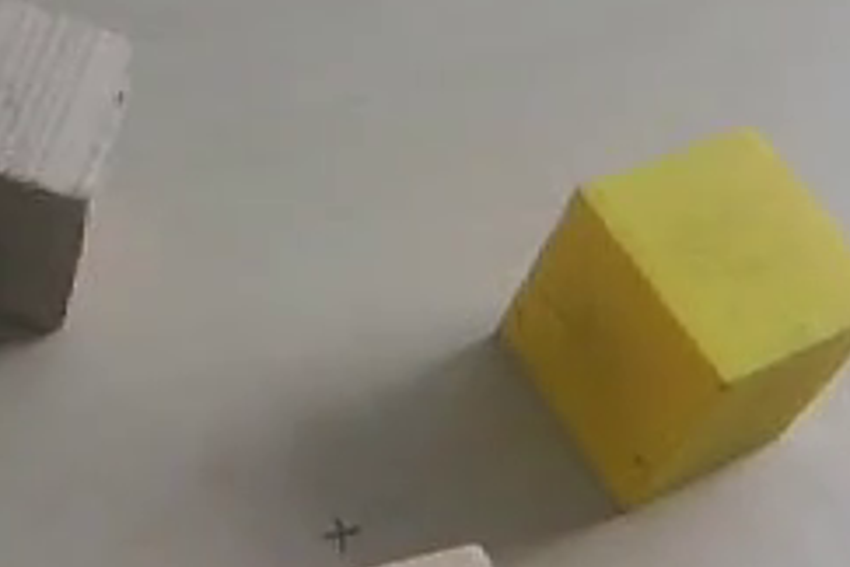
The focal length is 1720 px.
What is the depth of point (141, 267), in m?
0.42
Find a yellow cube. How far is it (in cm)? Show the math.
Position in the image: (694, 302)
Edge pixels: (550, 401), (822, 210)
Size in pixels = sqrt((822 - 550)^2 + (401 - 210)^2) = 332 px
Real size: about 8.2 cm
Depth = focal length * real size / size in pixels = 1720 * 8.2 / 332 = 42.5 cm
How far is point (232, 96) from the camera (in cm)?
45.6
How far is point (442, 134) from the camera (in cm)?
47.7
